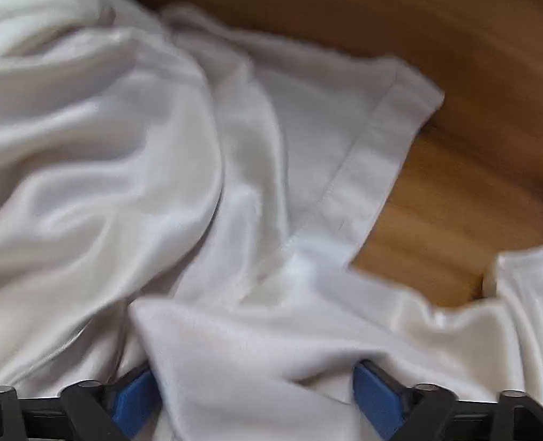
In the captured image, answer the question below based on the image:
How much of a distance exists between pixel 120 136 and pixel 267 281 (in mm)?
102

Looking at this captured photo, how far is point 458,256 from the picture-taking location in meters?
0.222

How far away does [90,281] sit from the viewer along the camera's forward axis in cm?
14.4

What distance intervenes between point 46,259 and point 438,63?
253 mm

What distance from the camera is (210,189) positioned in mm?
197

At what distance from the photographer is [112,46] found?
0.185 metres

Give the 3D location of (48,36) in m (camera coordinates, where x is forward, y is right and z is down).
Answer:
(0.168, -0.112, -0.098)

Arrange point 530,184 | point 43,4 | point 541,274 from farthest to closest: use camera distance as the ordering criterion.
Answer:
point 530,184 > point 541,274 > point 43,4

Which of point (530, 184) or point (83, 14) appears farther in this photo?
point (530, 184)

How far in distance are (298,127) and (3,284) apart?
179 millimetres

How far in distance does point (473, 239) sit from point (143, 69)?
21.9 centimetres

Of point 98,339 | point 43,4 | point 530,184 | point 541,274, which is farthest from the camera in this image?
point 530,184

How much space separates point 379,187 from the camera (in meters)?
0.227

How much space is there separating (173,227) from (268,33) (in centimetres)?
17.1

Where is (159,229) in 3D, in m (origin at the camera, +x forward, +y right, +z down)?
(0.165, -0.047, 0.003)

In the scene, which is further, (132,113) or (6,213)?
(132,113)

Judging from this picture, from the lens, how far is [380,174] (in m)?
0.232

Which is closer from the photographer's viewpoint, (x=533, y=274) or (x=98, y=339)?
(x=98, y=339)

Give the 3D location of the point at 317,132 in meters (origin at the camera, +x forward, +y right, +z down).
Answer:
(0.238, 0.027, -0.053)

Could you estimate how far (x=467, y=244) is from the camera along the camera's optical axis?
0.745 ft

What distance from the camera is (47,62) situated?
159 mm

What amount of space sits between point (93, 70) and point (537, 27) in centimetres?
25.5

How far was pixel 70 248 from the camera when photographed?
0.495ft
